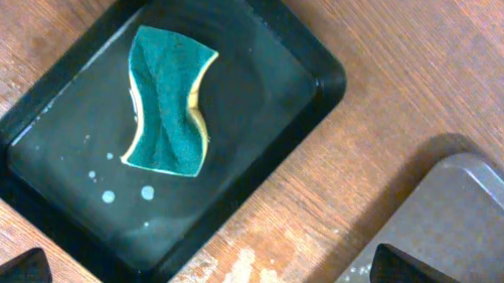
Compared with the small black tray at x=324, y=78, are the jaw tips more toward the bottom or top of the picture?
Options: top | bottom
bottom
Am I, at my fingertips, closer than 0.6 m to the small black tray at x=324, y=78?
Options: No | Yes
Yes
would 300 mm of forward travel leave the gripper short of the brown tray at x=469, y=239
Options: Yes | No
No
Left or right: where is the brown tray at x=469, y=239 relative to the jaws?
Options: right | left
right
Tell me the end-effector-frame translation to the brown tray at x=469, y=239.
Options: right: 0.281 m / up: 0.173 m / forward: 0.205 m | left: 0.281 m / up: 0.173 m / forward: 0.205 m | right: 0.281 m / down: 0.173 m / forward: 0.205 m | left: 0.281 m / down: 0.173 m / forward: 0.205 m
right: 0.281 m / down: 0.173 m / forward: 0.205 m
